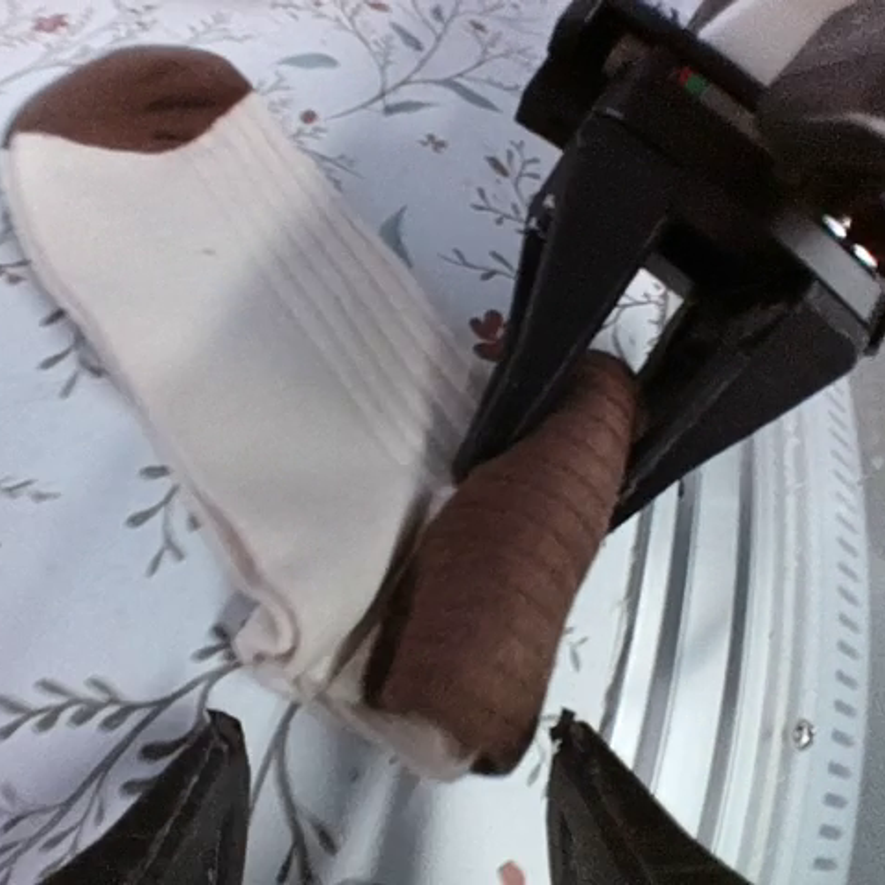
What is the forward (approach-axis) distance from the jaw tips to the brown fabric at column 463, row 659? 7 mm
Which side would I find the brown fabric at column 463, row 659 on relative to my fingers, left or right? right
